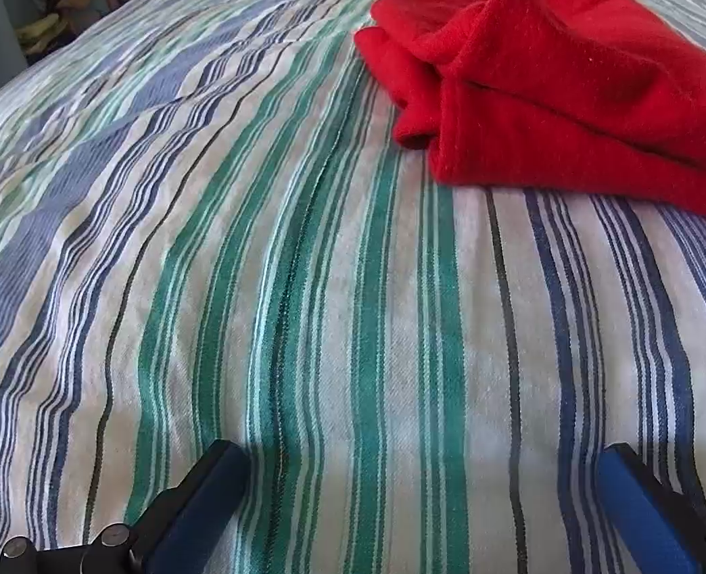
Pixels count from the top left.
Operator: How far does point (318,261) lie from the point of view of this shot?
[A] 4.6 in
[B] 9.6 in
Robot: [A] 4.6 in
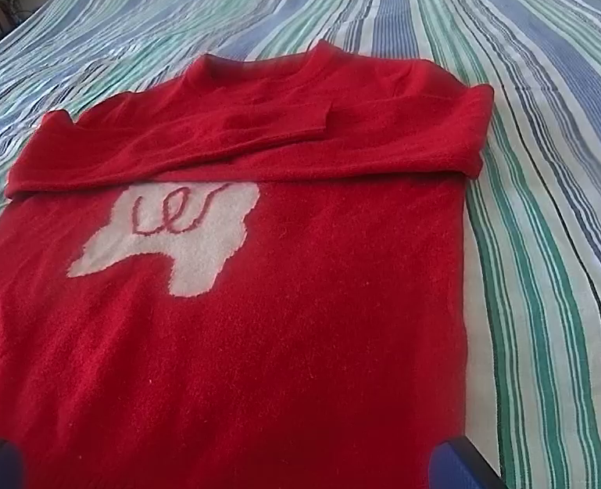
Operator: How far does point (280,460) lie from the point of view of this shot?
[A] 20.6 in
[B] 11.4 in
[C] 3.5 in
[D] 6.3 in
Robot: [D] 6.3 in
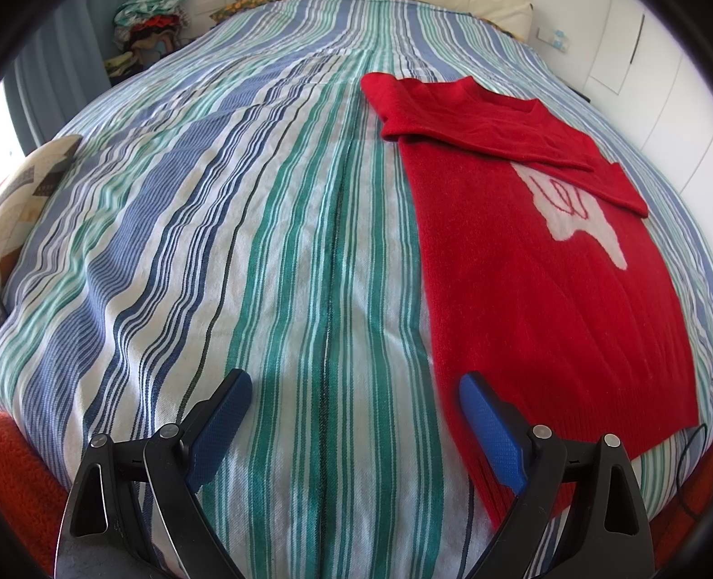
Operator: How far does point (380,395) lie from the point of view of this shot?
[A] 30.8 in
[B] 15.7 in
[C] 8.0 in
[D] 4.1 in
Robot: [D] 4.1 in
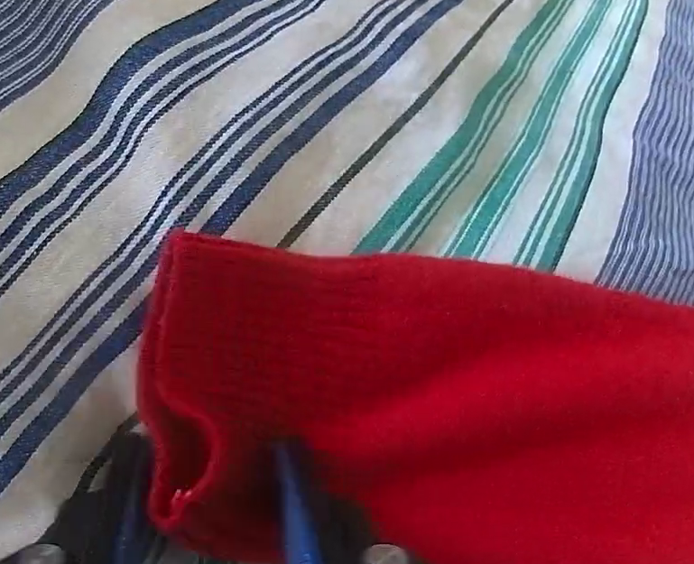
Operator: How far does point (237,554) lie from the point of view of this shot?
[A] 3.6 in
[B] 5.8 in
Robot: [A] 3.6 in
